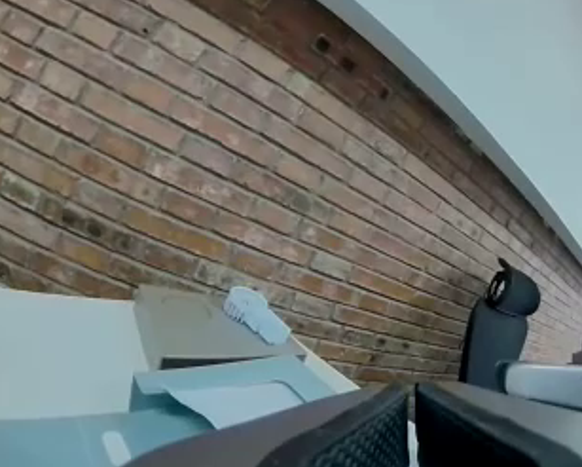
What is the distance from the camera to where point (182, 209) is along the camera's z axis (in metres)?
0.645

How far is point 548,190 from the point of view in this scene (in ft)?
2.355

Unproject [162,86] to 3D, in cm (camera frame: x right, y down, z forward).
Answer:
(-27.8, -29.2, 58.1)

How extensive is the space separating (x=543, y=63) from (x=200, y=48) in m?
0.978

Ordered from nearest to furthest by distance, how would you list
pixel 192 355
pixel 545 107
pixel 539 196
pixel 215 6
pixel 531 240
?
pixel 192 355 < pixel 215 6 < pixel 545 107 < pixel 539 196 < pixel 531 240

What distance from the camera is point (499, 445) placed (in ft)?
0.145

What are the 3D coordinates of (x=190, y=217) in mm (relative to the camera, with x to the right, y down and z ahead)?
(-217, -34, 652)

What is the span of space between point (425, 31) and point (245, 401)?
0.757 m

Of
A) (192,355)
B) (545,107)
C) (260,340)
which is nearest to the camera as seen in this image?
(192,355)

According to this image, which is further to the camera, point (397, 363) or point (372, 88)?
point (397, 363)

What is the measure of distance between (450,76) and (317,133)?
34.6 centimetres

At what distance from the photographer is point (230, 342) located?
43.2 cm

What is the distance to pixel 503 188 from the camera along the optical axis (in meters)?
0.826

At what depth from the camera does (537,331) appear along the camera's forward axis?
1106mm

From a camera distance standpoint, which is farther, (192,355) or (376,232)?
(376,232)

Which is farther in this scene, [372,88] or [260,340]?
[372,88]

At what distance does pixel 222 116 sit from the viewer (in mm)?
620

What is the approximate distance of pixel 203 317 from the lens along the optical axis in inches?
18.42

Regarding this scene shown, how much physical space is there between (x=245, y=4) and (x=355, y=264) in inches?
26.66

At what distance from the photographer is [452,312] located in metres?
0.894

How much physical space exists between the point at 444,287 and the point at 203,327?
2.514 feet

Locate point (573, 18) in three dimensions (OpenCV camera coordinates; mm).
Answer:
(954, -873, 575)

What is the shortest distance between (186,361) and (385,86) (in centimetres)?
71.6
